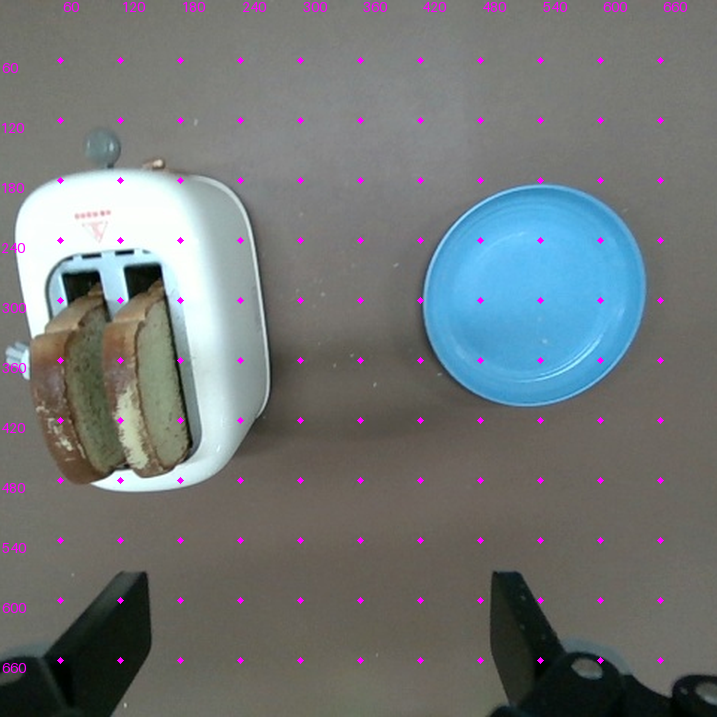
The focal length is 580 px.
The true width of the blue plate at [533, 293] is 20.0 centimeters.
